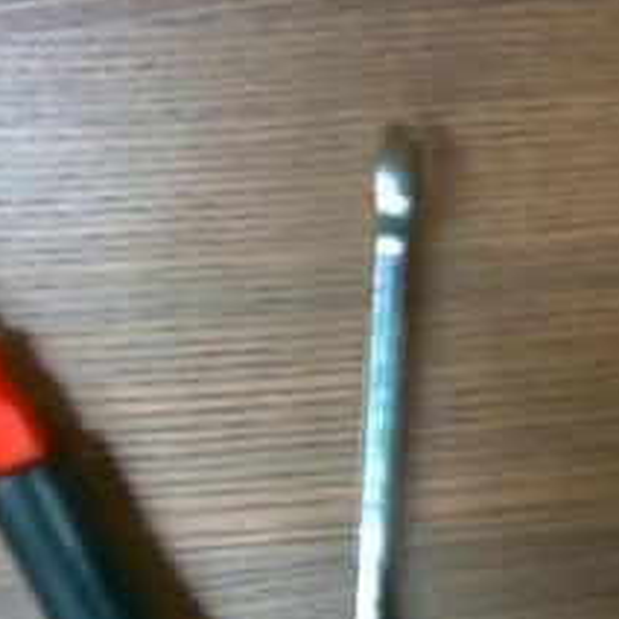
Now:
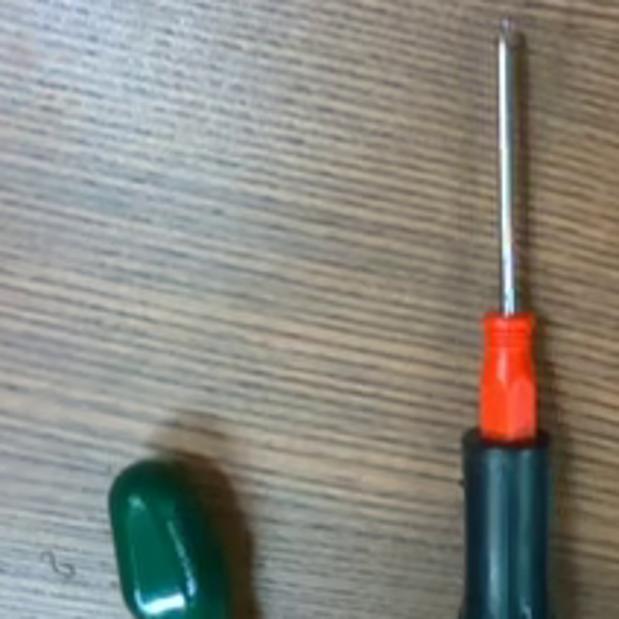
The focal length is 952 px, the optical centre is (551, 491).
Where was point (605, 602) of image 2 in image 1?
[226, 591]
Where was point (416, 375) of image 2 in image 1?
out of view
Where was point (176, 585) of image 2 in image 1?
out of view
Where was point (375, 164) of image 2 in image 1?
out of view
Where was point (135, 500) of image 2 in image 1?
out of view
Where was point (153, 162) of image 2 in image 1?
out of view
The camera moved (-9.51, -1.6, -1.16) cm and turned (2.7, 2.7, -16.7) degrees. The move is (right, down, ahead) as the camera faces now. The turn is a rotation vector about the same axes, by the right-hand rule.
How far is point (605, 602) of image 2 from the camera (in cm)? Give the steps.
Same point in image 1: (226, 591)
Lens distortion: small
Corrected for the turn = (226, 591) rotated by (-2.7, -2.7, 16.7) degrees = (152, 532)
Shift in x = 152 − 605 = -453 px
Pixels from centre = 152 − 551 = -399 px
Depth = (focal length × move right − pixels from centre × move ahead) ÷ shift = (952 × (-9.51) − (-399) × (-1.16)) ÷ (-453) = (-9053.52 − 462.84) ÷ (-453) = -9516.36 ÷ (-453) = 21.0 cm
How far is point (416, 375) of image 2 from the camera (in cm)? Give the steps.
Same point in image 1: out of view, so can't triangulate
Depth by eye ≈ 18.9 cm
